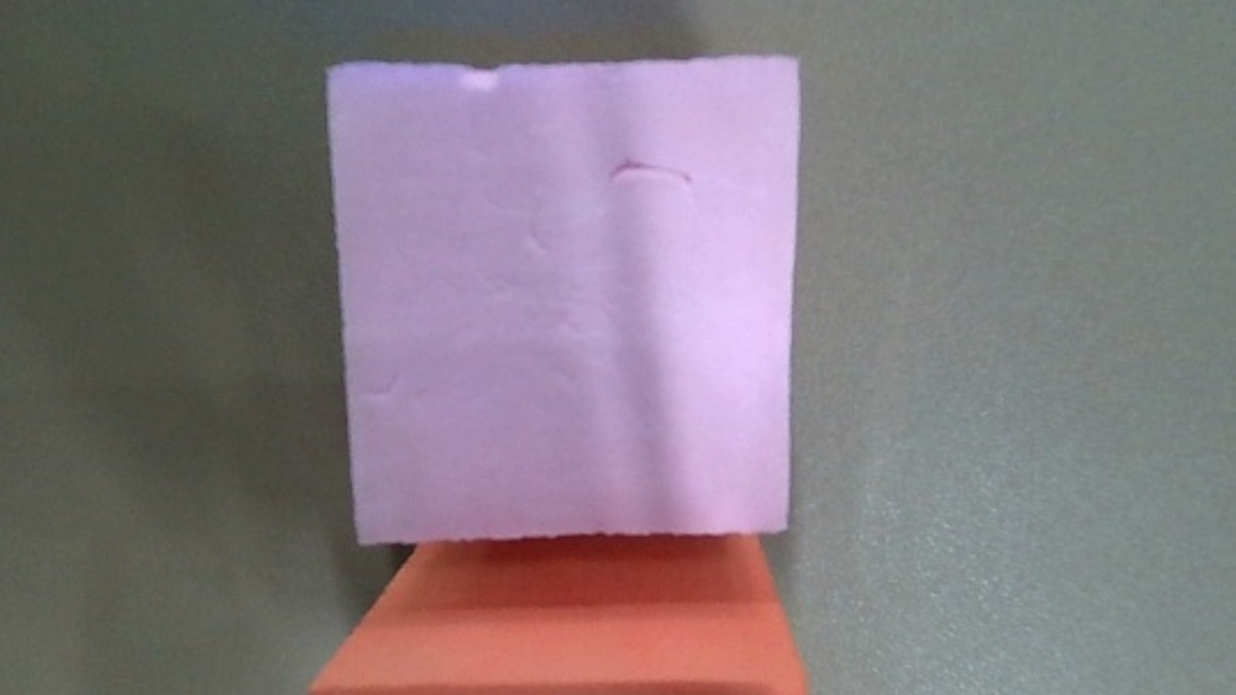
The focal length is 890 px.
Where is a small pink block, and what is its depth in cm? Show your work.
Position in the image: (565, 235)
Edges: (563, 65), (569, 532)
Size in the image = √((569 - 563)² + (532 - 65)²) = 467 px
True size ≈ 6.1 cm
Distance = focal length × true size / size in the image = 890 × 6.1 / 467 = 11.6 cm
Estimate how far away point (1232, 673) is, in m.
0.183
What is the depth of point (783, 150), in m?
0.112
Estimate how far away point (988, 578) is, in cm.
18.2
